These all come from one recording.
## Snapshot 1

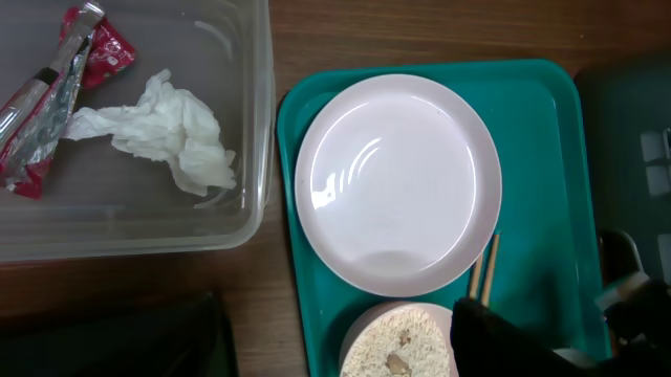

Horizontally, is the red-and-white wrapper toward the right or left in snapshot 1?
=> left
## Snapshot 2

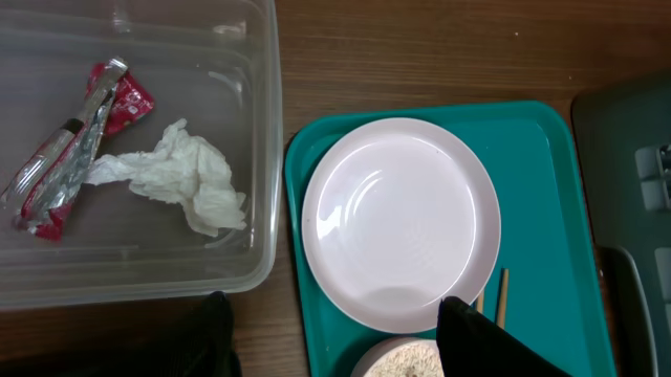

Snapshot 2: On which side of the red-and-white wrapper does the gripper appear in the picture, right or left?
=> right
